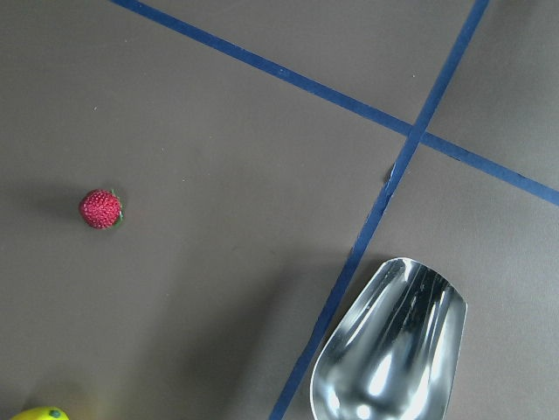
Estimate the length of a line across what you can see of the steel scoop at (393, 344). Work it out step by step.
True size ≈ 9.6 cm
Opposite edges: (332, 333), (457, 356)
Apparent size = sqrt((457 - 332)^2 + (356 - 333)^2) = 127 px
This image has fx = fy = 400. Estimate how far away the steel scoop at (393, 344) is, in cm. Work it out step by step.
Distance = focal length * true size / apparent size = 400 * 9.6 / 127 = 30.2 cm
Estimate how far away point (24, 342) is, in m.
0.351
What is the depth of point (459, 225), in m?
0.318
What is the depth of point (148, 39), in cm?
34.8
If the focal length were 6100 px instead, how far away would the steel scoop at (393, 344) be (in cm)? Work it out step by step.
Distance = focal length * true size / apparent size = 6100 * 9.6 / 127 = 461.1 cm
